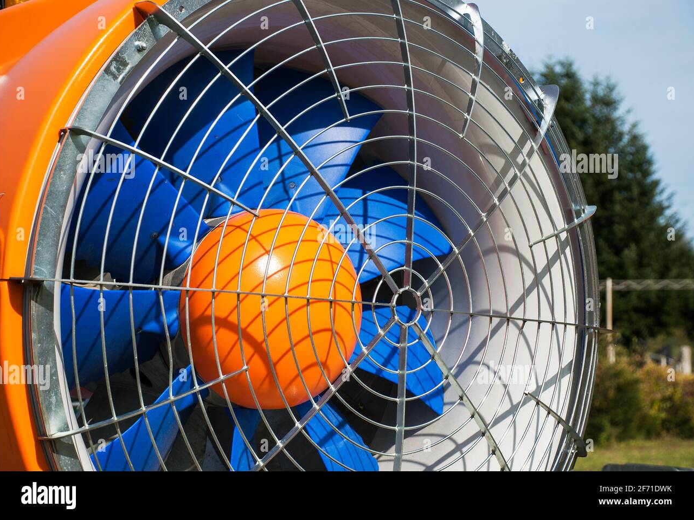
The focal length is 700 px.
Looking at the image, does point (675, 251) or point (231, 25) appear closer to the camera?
point (231, 25)

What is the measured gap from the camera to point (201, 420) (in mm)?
2172

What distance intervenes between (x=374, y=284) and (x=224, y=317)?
95 cm

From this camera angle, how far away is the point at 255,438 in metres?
2.23

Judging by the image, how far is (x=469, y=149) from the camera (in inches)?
84.5

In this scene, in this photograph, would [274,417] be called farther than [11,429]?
Yes

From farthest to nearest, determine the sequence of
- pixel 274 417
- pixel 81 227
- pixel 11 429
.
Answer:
pixel 274 417, pixel 81 227, pixel 11 429

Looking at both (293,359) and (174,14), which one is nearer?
(174,14)

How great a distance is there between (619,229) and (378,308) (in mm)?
10107

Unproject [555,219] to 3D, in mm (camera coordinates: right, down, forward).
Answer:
(621, -120, 2090)

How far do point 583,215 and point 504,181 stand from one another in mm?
274

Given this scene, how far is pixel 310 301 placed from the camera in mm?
1755

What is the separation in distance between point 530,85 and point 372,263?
73cm

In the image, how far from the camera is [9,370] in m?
1.25

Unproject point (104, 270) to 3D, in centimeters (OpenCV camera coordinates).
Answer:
(-63, 3, 184)

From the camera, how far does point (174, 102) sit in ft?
6.36

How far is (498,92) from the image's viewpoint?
1.98m

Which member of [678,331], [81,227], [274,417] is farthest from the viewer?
[678,331]

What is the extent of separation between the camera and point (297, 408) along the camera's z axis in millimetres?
2144

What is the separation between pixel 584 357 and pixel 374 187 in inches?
34.3

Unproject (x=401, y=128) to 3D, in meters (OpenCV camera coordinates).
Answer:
(0.19, -0.46, 2.44)

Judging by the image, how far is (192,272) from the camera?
1.78 meters
